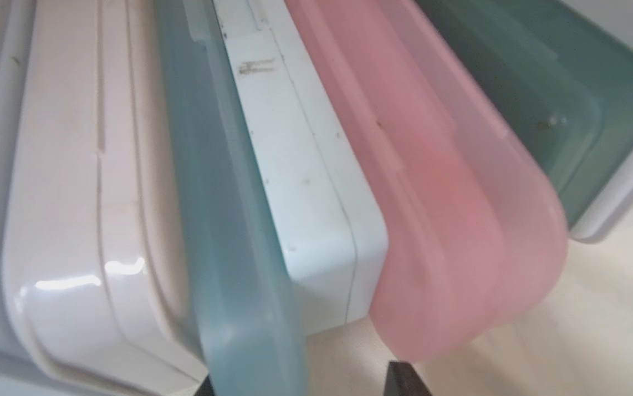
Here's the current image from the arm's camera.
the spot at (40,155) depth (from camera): 3.0 inches
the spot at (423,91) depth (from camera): 3.9 inches
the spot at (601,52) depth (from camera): 3.8 inches
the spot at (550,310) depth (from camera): 6.1 inches
